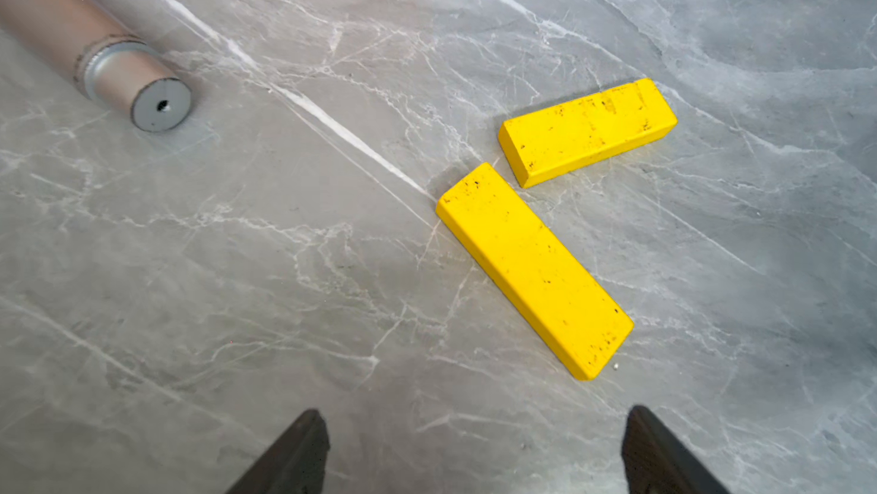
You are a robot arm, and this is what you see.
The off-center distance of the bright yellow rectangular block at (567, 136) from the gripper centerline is 4.3 centimeters right.
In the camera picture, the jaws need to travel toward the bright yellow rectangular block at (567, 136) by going up.
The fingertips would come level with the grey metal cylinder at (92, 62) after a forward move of 9.8 centimeters.
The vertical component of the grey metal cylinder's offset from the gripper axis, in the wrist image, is 6.3 centimeters up.
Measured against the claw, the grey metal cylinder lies left.
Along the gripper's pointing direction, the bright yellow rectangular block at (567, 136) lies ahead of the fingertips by 12.3 centimeters.
